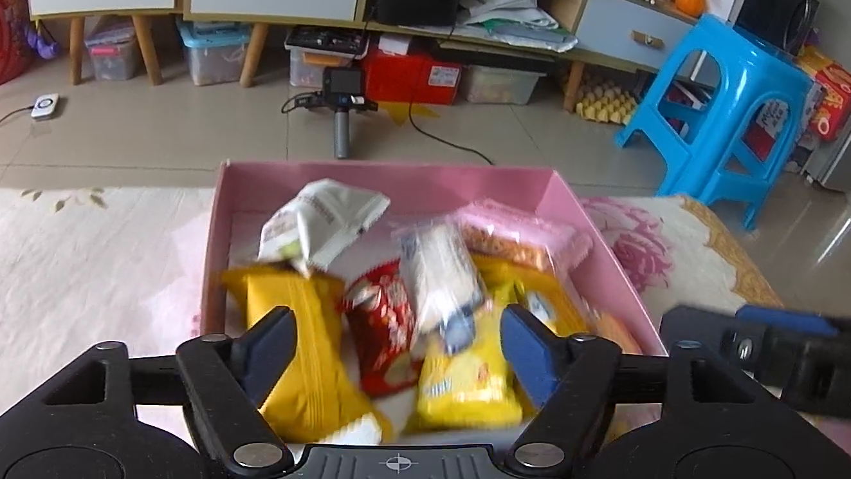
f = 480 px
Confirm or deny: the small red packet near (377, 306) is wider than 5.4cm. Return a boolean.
False
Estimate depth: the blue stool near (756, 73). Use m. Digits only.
0.817
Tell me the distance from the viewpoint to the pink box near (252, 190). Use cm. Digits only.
31.3
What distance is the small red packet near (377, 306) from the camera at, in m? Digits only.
0.246
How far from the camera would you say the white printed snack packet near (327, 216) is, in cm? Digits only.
25.6
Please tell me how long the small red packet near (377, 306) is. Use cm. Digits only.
6.5
